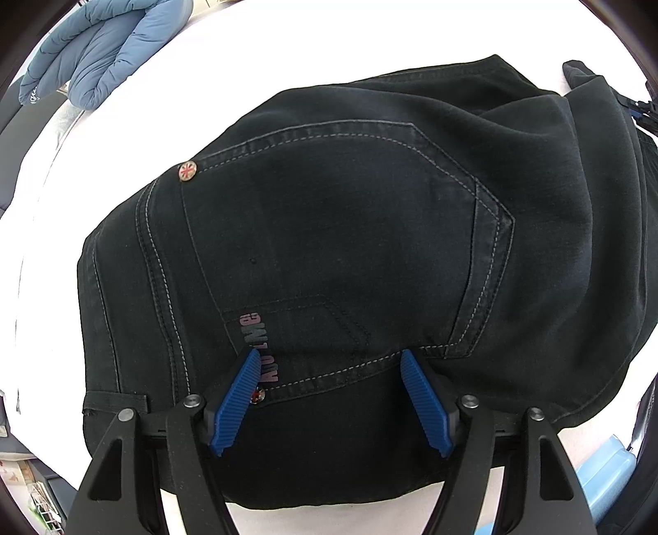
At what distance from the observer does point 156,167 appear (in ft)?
0.643

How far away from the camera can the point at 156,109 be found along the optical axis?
22.3cm

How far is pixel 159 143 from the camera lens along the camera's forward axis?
0.204 m
